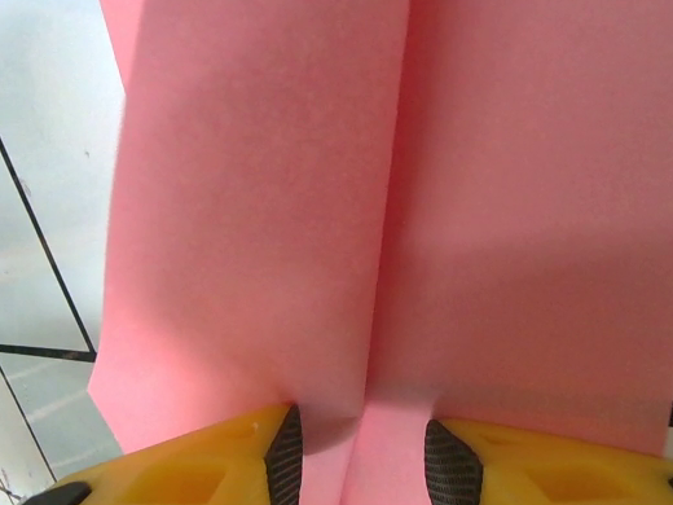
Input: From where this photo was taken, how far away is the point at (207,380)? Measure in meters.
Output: roughly 0.107 m
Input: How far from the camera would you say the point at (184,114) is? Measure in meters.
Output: roughly 0.082 m
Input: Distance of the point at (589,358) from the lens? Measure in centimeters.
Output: roughly 6.4 cm
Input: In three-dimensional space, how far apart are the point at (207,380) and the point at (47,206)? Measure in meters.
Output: roughly 0.058 m
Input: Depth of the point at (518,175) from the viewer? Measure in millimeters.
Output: roughly 60 mm
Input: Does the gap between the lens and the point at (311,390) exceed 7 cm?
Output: yes
